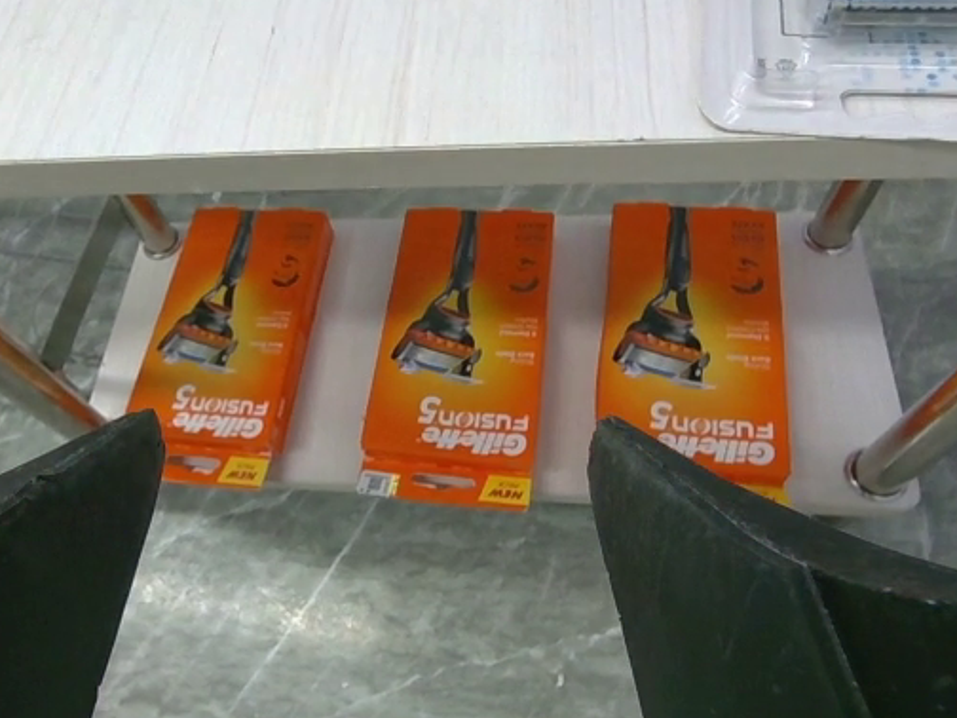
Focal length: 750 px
A stop to keep the orange pack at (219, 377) from being dragged toward the gripper should go on which side of the orange pack, left or right, in the camera's view?
[a] left [b] right
b

Is the gripper's horizontal pixel coordinate smaller or larger than the orange pack's, when x is measured from the right edge of the camera image?
[a] larger [b] smaller
b

